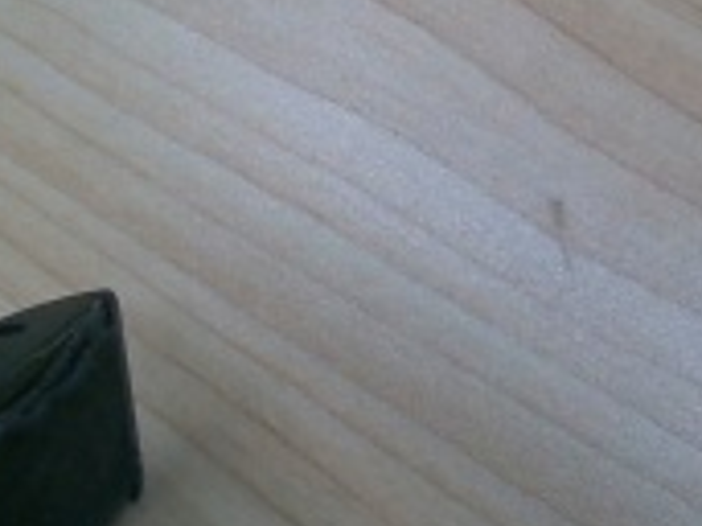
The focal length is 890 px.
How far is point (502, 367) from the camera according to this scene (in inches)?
4.03

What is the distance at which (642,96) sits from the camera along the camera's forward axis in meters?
0.115

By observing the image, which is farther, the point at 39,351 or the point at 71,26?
the point at 71,26

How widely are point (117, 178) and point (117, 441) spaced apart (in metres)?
0.044

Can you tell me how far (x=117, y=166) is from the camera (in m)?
0.121

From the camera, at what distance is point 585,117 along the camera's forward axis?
0.115 metres

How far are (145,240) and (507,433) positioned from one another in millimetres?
51

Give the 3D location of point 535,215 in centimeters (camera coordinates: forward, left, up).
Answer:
(11.0, -2.3, 0.6)

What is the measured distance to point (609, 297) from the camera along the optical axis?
4.11 inches

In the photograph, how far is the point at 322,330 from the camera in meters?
0.108

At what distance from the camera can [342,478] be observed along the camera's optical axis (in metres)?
0.100

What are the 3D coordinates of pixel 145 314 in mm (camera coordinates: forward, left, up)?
(111, 24, -6)

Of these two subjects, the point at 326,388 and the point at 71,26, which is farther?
the point at 71,26

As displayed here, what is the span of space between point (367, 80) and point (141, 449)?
2.17 inches

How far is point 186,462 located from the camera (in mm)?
103

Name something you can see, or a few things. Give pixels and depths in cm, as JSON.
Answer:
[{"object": "table", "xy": [482, 71], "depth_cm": 12.0}]

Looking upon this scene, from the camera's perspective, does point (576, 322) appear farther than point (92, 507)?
Yes
